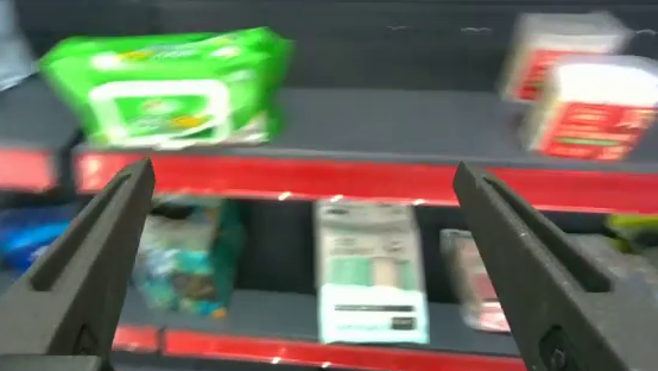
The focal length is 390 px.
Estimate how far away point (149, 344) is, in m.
0.71
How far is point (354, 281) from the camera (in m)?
0.68
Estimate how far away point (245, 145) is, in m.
0.40
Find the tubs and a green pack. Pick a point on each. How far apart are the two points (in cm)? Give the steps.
Tubs: at (580, 101), depth ~ 32.8 cm
Green pack: at (171, 83), depth ~ 34.7 cm
Difference in the image plane ~ 35.0 cm
Depth difference = 34.7 - 32.8 = 1.9 cm
Distance = sqrt(difference in the image plane**2 + depth difference**2) = sqrt(35.0**2 + 1.9**2) = 35.1 cm
